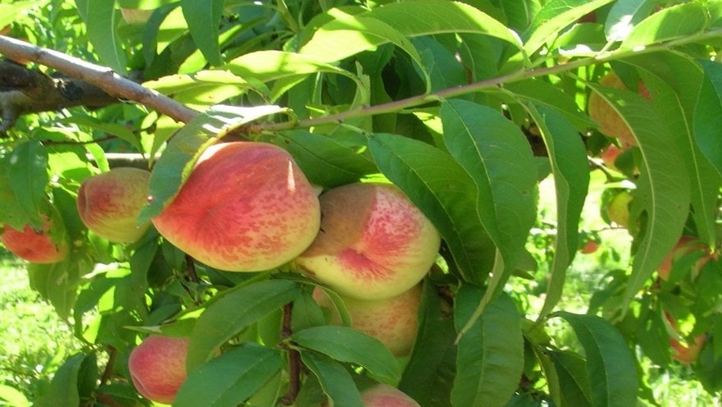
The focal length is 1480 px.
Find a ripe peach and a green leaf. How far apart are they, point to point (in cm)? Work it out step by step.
Ripe peach: at (242, 209), depth ≈ 64.8 cm
Green leaf: at (652, 183), depth ≈ 71.1 cm
Offset in the image plane ≈ 19.6 cm
Depth offset = 71.1 - 64.8 = 6.3 cm
Straight-line distance = sqrt(offset in the image plane^2 + depth offset^2) = sqrt(19.6^2 + 6.3^2) = 20.6 cm
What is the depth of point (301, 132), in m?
0.68
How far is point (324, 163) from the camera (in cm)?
68.8
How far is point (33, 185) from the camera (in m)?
0.89
